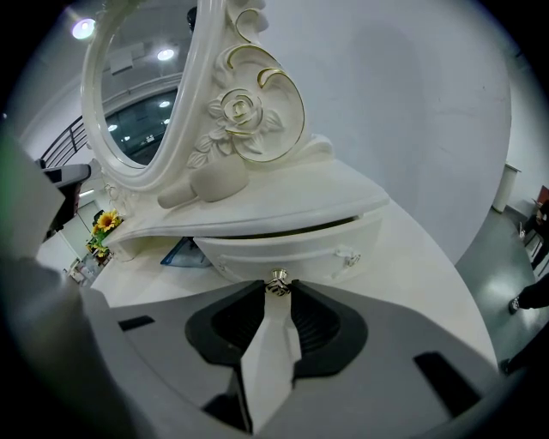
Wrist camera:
**Question:** How far off is the curved shelf @ (x=282, y=203) from whoever took this picture? Round it.
**Answer:** 10 cm

**Question:** Need to know the nearer one: the drawer @ (x=295, y=251) or pixel (x=312, y=160).
**Answer:** The drawer @ (x=295, y=251)

**Question:** How far apart are the drawer @ (x=295, y=251) and the curved shelf @ (x=282, y=203) in real space, point to point? Round it.
**Answer:** 4 cm

**Question:** Is distance camera to pixel (x=230, y=120) smaller than 6.2 cm?
**Answer:** No

**Question:** How far is pixel (x=230, y=120) located from pixel (x=194, y=231)? Round it.
**Answer:** 15 cm

**Question:** Of pixel (x=179, y=266) and pixel (x=218, y=303), which is a longer way from the camera?
**Answer:** Pixel (x=179, y=266)

